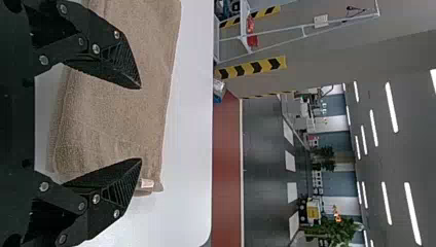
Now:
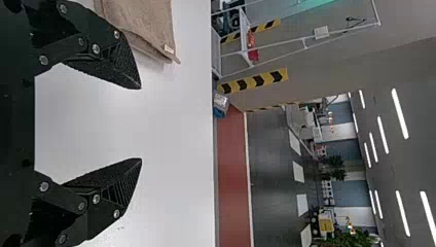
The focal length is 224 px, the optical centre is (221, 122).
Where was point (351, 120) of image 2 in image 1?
[344, 113]
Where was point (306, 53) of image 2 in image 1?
[305, 41]
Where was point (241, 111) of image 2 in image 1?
[237, 97]
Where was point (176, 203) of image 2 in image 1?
[177, 170]
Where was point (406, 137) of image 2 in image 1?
[396, 131]
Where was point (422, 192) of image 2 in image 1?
[406, 184]
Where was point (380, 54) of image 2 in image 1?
[378, 45]
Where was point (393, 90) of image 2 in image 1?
[387, 84]
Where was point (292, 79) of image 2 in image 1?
[290, 68]
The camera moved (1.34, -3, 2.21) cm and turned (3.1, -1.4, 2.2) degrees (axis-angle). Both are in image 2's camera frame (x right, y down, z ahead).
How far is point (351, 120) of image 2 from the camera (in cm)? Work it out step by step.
Same point in image 1: (344, 113)
Lens distortion: small
With the camera's turn undone = (344, 113) rotated by (-3.1, 1.4, -2.2) degrees = (351, 120)
Shift in x = 351 − 351 = 0 px, too small to triangulate
Depth ≈ 1223.9 cm
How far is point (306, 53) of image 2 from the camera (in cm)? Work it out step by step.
Same point in image 1: (305, 41)
Lens distortion: small
With the camera's turn undone = (305, 41) rotated by (-3.1, 1.4, -2.2) degrees = (307, 51)
Shift in y = 51 − 53 = -2 px, too small to triangulate
Depth ≈ 216.0 cm
